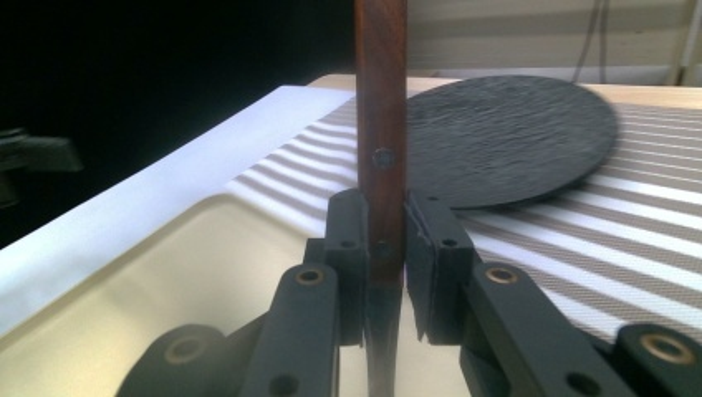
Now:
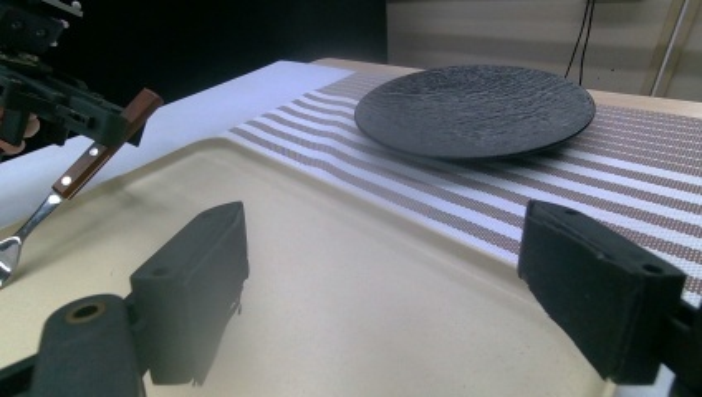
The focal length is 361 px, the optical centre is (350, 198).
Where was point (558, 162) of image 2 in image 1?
[584, 194]
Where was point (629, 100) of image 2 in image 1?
[661, 94]
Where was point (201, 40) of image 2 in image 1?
[203, 72]
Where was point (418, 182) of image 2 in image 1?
hidden
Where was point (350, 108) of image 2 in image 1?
[354, 140]
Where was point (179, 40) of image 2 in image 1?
[182, 76]
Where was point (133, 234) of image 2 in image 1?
[146, 316]
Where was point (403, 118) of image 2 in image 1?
[408, 151]
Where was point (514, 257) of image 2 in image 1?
hidden
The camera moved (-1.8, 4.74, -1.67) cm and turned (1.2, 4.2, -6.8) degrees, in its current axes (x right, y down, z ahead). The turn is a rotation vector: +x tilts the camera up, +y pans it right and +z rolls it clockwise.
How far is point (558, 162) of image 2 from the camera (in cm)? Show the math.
Match in image 1: (584, 194)
Lens distortion: small
Without the rotation = (584, 194) rotated by (-1.2, -4.2, 6.8) degrees = (547, 227)
Disparity in y = 227 − 162 = 65 px
Pixels from centre = 227 − 198 = 29 px
Depth = (focal length × move down − pixels from centre × move ahead) / disparity = (361 × 4.74 − 29 × (-1.67)) / 65 = (1711.14 − (-48.43)) / 65 = 1759.57 / 65 = 27.1 cm
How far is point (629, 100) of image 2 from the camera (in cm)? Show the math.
Match in image 1: (661, 94)
Lens distortion: small
Without the rotation = (661, 94) rotated by (-1.2, -4.2, 6.8) degrees = (625, 141)
Disparity in y = 141 − 100 = 41 px
Pixels from centre = 141 − 198 = -57 px
Depth = (focal length × move down − pixels from centre × move ahead) / disparity = (361 × 4.74 − (-57) × (-1.67)) / 41 = (1711.14 − 95.19) / 41 = 1615.95 / 41 = 39.4 cm
